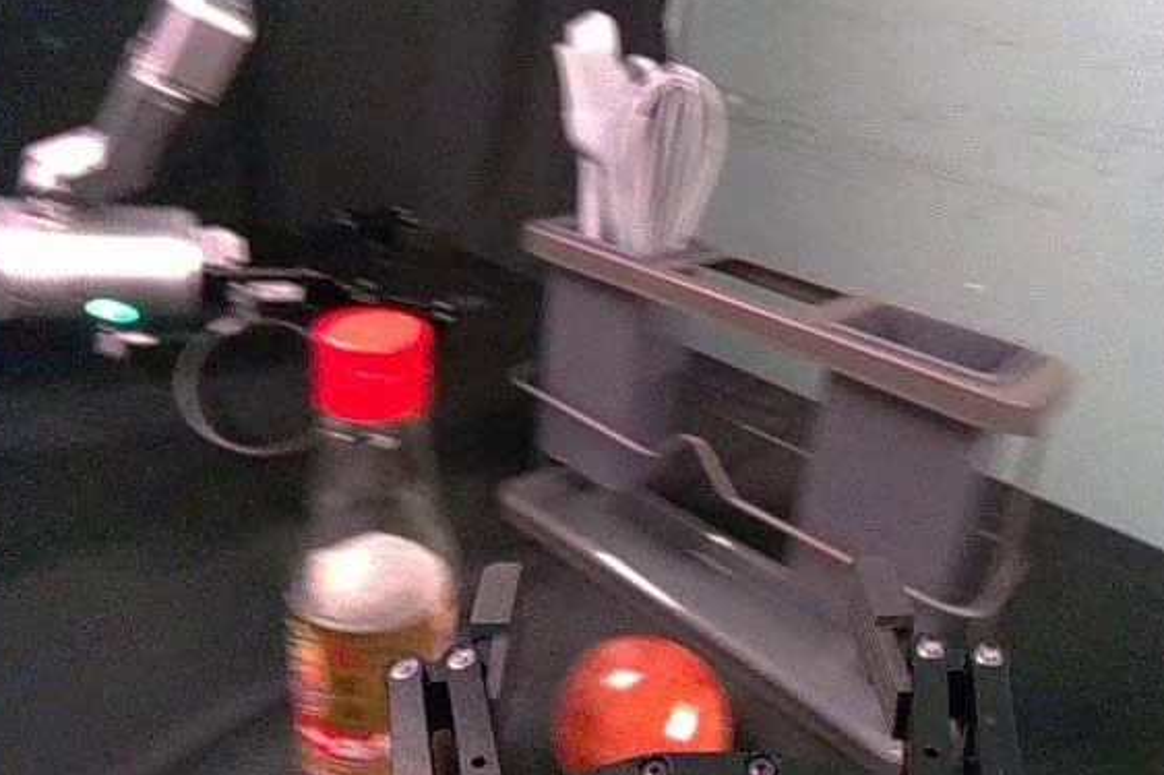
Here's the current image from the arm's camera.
Check whether the width of the red cap is under 2 cm.
=> no
How far does the camera sit from the red cap in cm? Answer in a sentence.
=> From where the picture was taken, the red cap is about 21.1 cm away.
